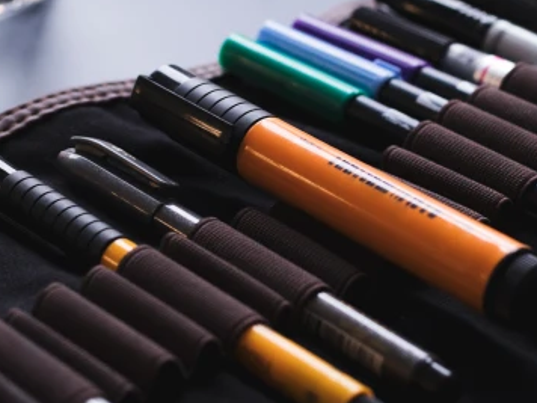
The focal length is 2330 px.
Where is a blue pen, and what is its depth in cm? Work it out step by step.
Pixel: (355, 70)
Edge pixels: (261, 29), (442, 109)
Size in the image = sqrt((442 - 261)^2 + (109 - 29)^2) = 198 px
Physical size ≈ 5.2 cm
Depth = focal length * physical size / size in the image = 2330 * 5.2 / 198 = 61.2 cm
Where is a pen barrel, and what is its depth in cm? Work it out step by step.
Pixel: (374, 209)
Edge pixels: (245, 139), (492, 272)
Size in the image = sqrt((492 - 245)^2 + (272 - 139)^2) = 281 px
Physical size ≈ 6.5 cm
Depth = focal length * physical size / size in the image = 2330 * 6.5 / 281 = 53.9 cm
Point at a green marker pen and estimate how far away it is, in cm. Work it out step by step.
Pixel: (317, 92)
Edge pixels: (222, 46), (408, 136)
Size in the image = sqrt((408 - 222)^2 + (136 - 46)^2) = 207 px
Physical size ≈ 5.3 cm
Depth = focal length * physical size / size in the image = 2330 * 5.3 / 207 = 59.7 cm
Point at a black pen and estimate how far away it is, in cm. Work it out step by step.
Pixel: (228, 240)
Edge pixels: (68, 150), (451, 394)
Size in the image = sqrt((451 - 68)^2 + (394 - 150)^2) = 454 px
Physical size ≈ 10.3 cm
Depth = focal length * physical size / size in the image = 2330 * 10.3 / 454 = 52.9 cm
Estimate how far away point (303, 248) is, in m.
0.533
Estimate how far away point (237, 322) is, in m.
0.502
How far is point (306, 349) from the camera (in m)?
0.505
